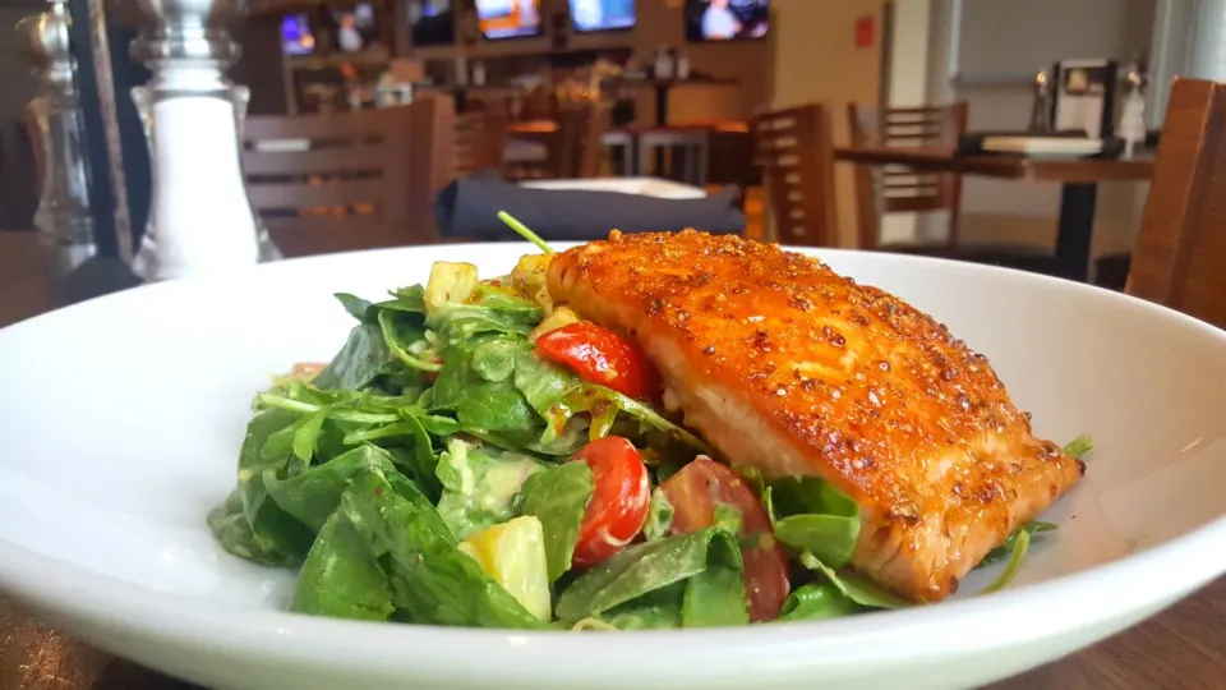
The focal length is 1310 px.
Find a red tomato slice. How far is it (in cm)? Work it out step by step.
Pixel: (754, 529)
Opposite edges: (686, 465), (783, 599)
Size in pixels = √((783 − 686)² + (599 − 465)²) = 165 px
True size ≈ 3.8 cm
Depth = focal length × true size ÷ size in pixels = 1310 × 3.8 ÷ 165 = 30.2 cm
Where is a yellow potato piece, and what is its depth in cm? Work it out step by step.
Pixel: (515, 561)
Opposite edges: (492, 527), (549, 616)
Size in pixels = √((549 − 492)² + (616 − 527)²) = 106 px
True size ≈ 2.3 cm
Depth = focal length × true size ÷ size in pixels = 1310 × 2.3 ÷ 106 = 28.4 cm
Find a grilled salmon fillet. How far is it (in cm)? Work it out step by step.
Pixel: (828, 392)
Opposite edges: (590, 243), (1027, 519)
Size in pixels = √((1027 − 590)² + (519 − 243)²) = 517 px
True size ≈ 12.1 cm
Depth = focal length × true size ÷ size in pixels = 1310 × 12.1 ÷ 517 = 30.7 cm
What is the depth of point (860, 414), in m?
0.293
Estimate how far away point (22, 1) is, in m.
0.743
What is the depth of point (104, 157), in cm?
72.9
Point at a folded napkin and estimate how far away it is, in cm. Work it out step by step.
Pixel: (575, 211)
Opposite edges: (434, 208), (743, 216)
Size in pixels = √((743 − 434)² + (216 − 208)²) = 309 px
True size ≈ 15.4 cm
Depth = focal length × true size ÷ size in pixels = 1310 × 15.4 ÷ 309 = 65.3 cm
